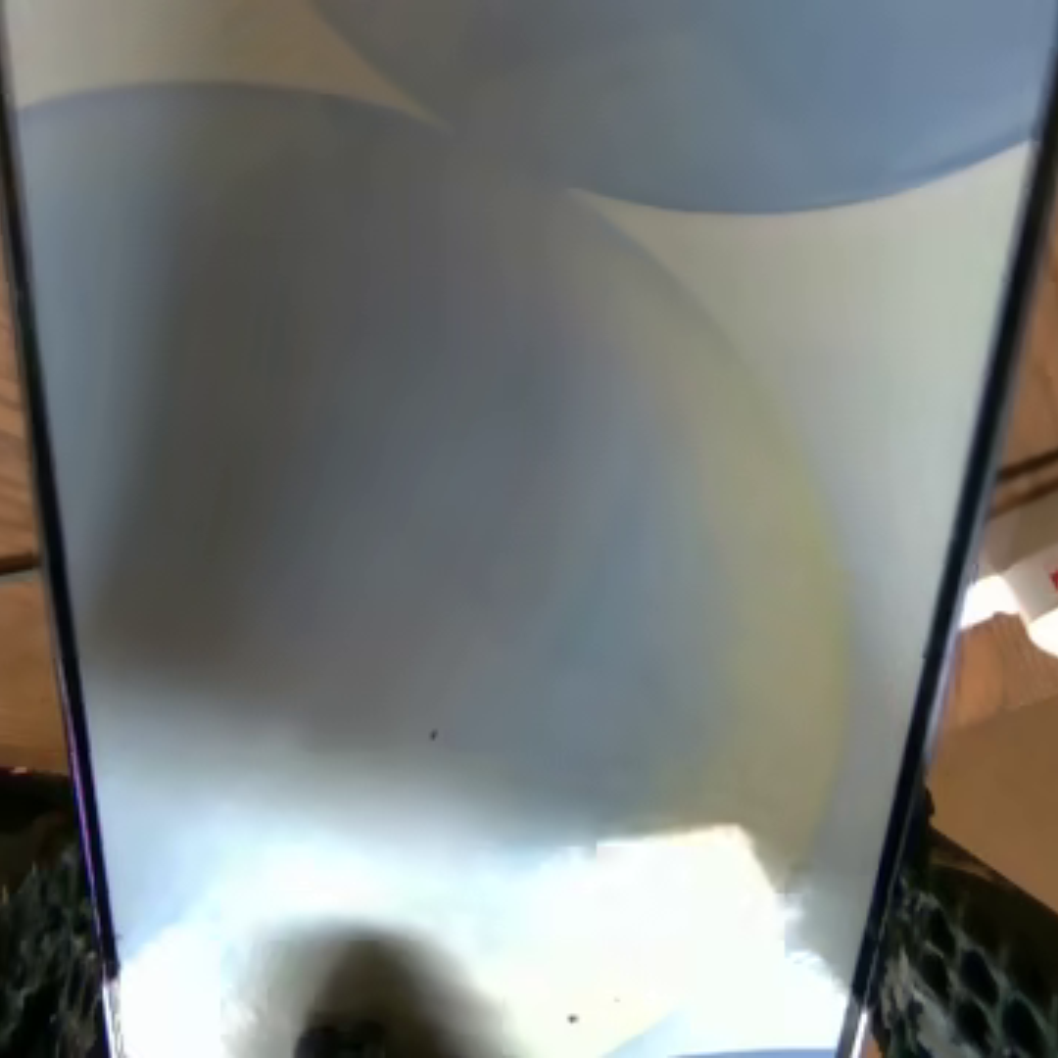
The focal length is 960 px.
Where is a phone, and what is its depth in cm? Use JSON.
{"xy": [518, 283], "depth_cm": 6.8}
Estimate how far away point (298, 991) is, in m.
0.09
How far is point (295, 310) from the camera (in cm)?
6.9
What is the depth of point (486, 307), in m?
0.07
